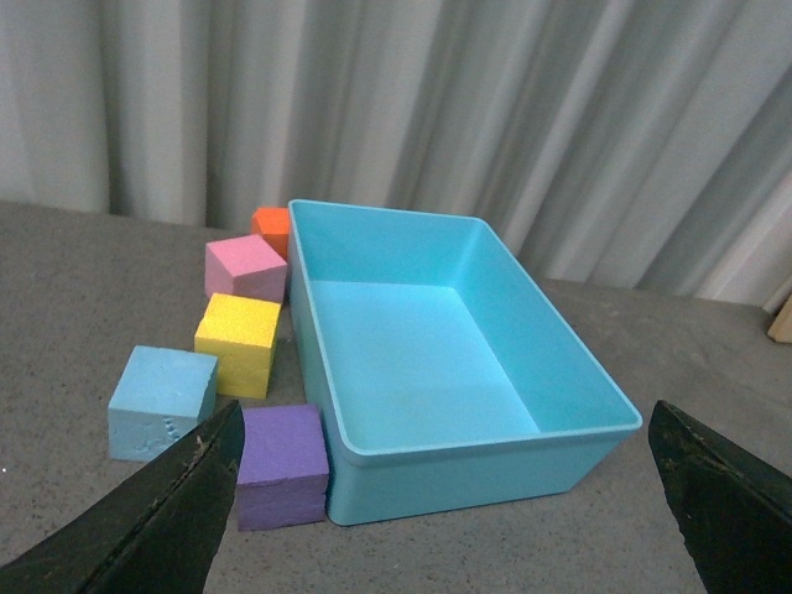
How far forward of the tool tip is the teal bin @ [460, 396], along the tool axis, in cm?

Around 30.0 centimeters.

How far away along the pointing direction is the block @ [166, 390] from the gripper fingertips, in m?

Around 0.189 meters.

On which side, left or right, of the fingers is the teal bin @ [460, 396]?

Right.

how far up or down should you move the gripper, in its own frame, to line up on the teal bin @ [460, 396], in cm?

25.5 centimeters down.

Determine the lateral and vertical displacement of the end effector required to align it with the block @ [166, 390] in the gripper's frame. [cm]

16.9 centimeters left, 15.4 centimeters down.

